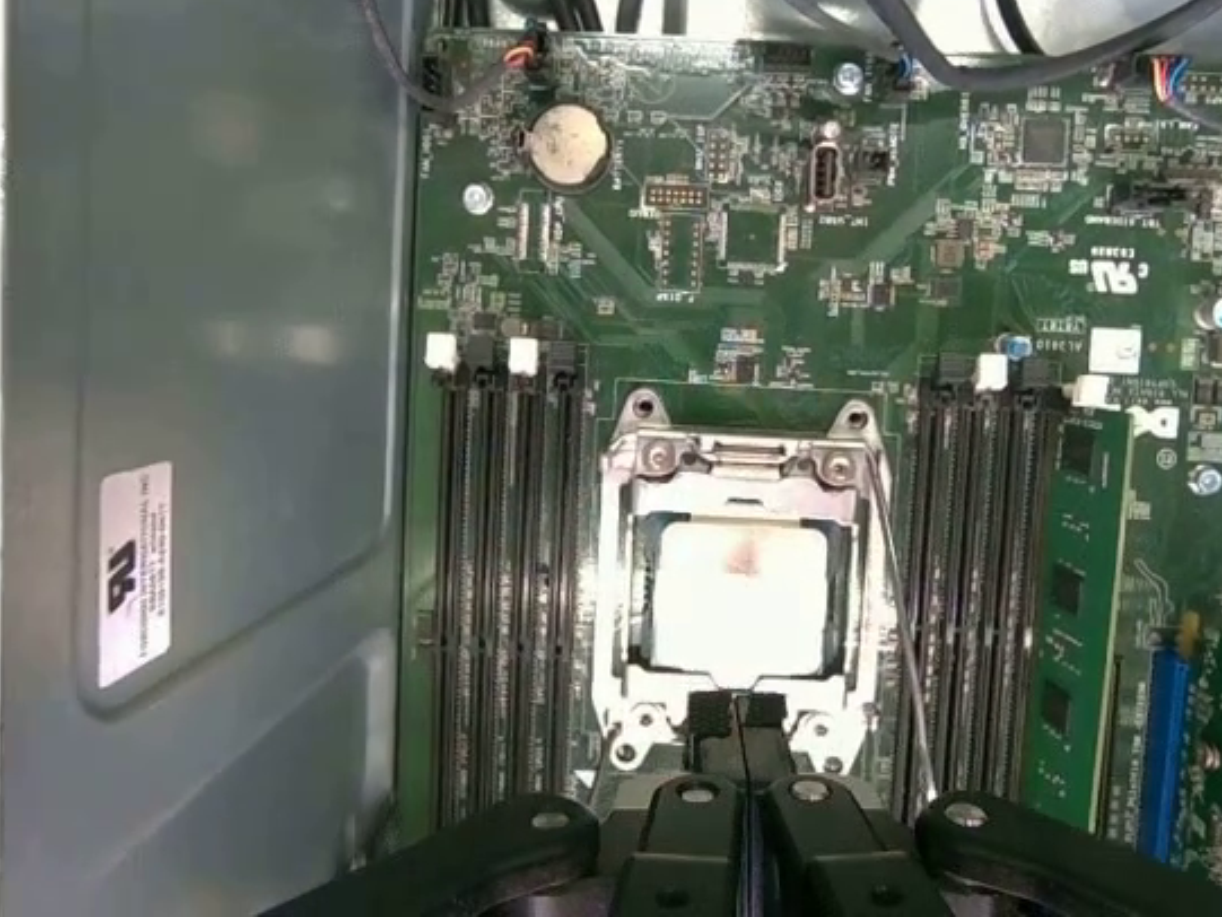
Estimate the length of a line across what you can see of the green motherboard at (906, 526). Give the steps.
Physical size ~ 19.5 cm
Edge pixels: (904, 812), (911, 73)
Size in pixels = sqrt((911 - 904)**2 + (812 - 73)**2) = 739 px
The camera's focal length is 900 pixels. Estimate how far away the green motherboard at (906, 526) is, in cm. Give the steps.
Depth = focal length * physical size / size in pixels = 900 * 19.5 / 739 = 23.7 cm
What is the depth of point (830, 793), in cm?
11.3
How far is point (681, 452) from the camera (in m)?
0.232
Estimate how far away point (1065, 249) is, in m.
0.232
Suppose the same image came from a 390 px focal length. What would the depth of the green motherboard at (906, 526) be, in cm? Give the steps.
Depth = focal length * physical size / size in pixels = 390 * 19.5 / 739 = 10.3 cm
